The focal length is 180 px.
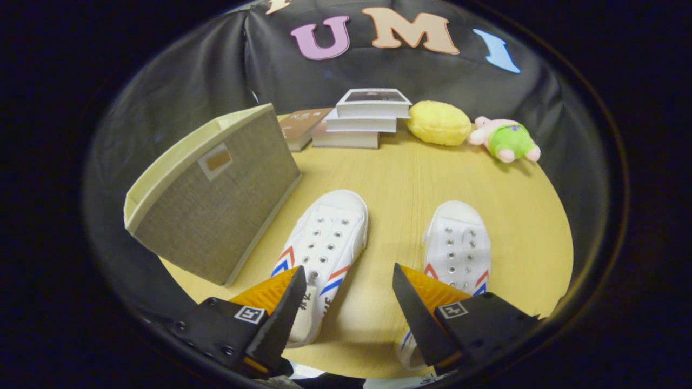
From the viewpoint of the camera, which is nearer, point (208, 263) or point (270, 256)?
point (208, 263)

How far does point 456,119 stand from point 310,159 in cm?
35.9

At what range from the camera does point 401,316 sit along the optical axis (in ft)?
0.513

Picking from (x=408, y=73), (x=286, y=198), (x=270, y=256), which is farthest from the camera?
(x=408, y=73)

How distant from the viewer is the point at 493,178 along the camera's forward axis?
0.288 m

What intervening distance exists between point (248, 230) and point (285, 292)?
18.1 cm

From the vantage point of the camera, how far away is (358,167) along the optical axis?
0.346 meters

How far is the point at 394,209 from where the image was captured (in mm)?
268

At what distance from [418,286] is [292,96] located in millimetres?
1031

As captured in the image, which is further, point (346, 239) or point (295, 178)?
point (295, 178)

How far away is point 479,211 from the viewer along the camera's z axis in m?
0.241

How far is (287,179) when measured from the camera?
310 mm

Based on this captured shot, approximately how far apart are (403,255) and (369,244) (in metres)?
0.049

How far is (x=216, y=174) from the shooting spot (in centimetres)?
16.2

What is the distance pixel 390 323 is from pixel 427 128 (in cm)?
42.3

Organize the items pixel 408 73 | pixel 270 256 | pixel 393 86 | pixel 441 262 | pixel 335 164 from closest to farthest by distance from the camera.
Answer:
pixel 441 262 < pixel 270 256 < pixel 335 164 < pixel 408 73 < pixel 393 86

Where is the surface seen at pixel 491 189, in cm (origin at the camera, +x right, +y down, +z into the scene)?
(27.8, -2.6, 26.8)

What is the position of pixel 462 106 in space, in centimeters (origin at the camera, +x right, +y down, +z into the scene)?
(47.6, -46.0, 53.3)

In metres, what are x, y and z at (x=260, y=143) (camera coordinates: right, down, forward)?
(-0.128, -0.095, 0.220)

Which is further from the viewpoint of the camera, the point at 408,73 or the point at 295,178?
the point at 408,73

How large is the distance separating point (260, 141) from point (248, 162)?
0.041m

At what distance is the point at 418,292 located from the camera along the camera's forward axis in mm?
95

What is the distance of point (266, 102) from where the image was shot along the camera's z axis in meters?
0.809
